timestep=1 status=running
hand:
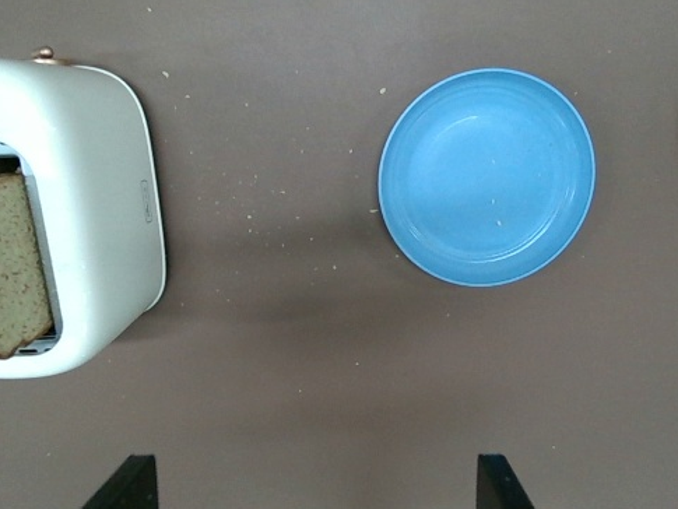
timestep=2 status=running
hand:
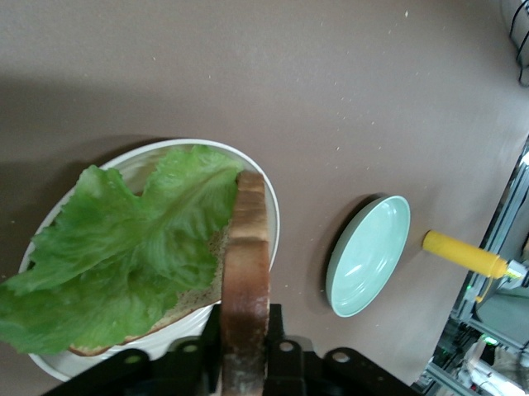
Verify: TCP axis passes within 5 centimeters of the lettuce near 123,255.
no
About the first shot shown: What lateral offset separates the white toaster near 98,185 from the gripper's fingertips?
17.4 centimeters left
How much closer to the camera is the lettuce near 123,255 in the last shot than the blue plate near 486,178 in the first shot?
31.4 centimeters
